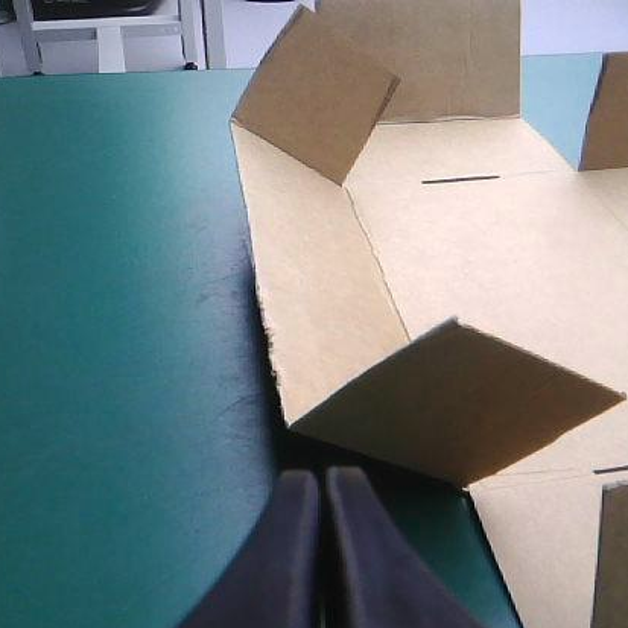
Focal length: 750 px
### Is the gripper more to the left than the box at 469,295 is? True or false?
true

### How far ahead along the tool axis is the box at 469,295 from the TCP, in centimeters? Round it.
33 cm

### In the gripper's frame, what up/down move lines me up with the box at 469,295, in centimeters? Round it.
down by 7 cm

